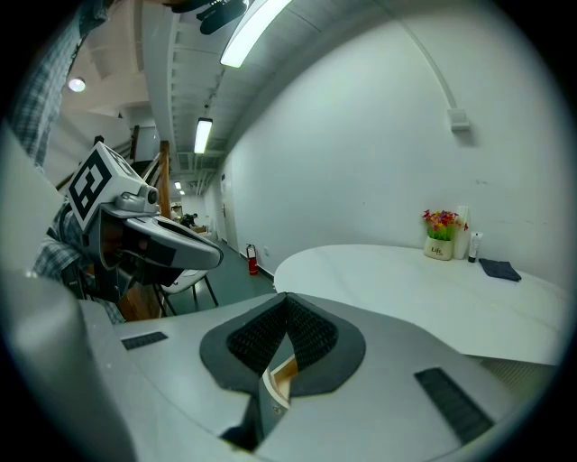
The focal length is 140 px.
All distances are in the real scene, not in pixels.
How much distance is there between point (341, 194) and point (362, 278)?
1.820 ft

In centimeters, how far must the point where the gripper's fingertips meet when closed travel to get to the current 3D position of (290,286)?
28.1

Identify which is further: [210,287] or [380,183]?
[210,287]

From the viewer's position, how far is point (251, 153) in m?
1.630

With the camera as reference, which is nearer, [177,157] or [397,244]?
[397,244]

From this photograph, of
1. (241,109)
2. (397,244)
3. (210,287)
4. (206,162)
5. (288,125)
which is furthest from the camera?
(206,162)

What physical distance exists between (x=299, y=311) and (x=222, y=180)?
3585 millimetres

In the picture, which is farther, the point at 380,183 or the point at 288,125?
the point at 288,125

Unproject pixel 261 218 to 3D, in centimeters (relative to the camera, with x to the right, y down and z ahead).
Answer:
(-34.3, -11.7, 166.9)

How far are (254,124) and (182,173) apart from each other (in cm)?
341.5

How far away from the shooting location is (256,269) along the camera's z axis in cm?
190.3

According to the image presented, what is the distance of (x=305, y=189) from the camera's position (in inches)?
39.73

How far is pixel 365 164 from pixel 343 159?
0.147m

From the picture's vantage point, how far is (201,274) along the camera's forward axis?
41.98 inches

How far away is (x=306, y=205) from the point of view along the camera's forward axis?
1.024 meters

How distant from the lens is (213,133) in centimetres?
211.0

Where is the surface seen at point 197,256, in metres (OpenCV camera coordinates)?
(-0.090, 0.028, 0.120)

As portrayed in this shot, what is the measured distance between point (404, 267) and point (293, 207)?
90.8 centimetres

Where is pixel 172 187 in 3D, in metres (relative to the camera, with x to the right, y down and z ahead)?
(-3.836, -1.356, 3.614)

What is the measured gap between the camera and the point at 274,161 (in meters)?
1.262

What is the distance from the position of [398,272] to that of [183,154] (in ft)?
13.562

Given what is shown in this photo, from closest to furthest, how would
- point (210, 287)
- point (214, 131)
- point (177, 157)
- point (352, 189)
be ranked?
point (352, 189) → point (210, 287) → point (214, 131) → point (177, 157)

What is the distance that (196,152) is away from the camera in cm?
209.8

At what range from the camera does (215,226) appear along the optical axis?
14.074 feet

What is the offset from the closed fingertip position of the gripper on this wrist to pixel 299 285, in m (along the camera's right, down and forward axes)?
(0.038, 0.109, 0.261)

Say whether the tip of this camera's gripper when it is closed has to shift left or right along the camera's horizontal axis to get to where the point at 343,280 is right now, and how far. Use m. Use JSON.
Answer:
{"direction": "right", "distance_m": 0.166}

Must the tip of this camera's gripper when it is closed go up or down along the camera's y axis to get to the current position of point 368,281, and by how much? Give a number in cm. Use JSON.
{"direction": "down", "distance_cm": 9.8}
